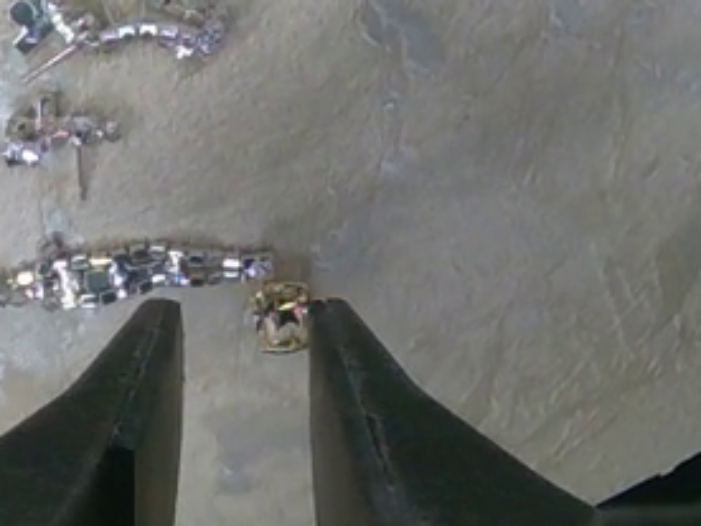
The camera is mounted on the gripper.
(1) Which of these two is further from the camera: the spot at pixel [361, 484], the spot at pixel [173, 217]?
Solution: The spot at pixel [173, 217].
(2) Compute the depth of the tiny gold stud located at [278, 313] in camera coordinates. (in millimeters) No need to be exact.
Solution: 175 mm.
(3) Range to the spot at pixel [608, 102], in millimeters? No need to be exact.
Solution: 167 mm.
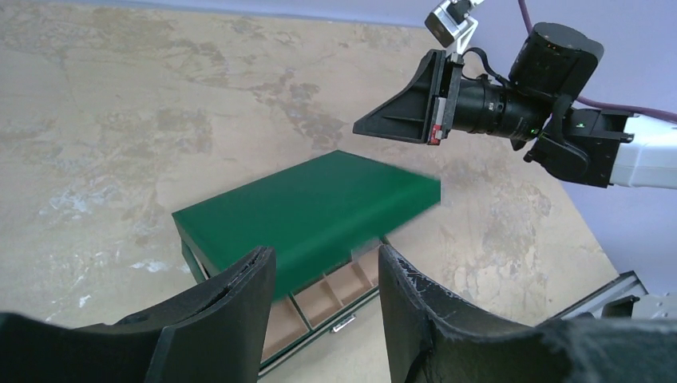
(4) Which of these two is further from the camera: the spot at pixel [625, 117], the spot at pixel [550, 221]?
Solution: The spot at pixel [550, 221].
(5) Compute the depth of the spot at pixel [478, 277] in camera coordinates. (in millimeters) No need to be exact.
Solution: 567 mm.
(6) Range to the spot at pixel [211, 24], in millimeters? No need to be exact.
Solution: 608 mm.
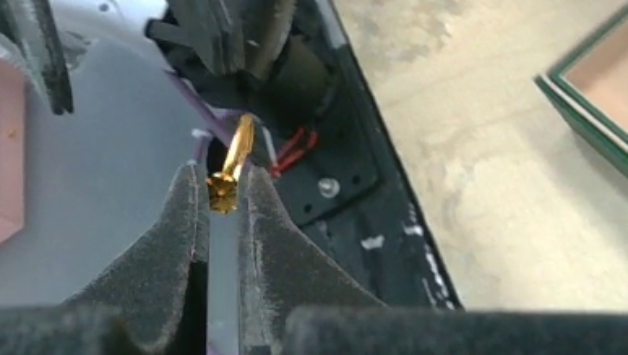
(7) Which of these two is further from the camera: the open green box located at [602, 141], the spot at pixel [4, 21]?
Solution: The open green box located at [602, 141].
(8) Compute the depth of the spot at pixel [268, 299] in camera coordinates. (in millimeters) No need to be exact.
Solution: 80 mm.
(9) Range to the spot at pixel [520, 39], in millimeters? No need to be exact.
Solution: 459 mm.
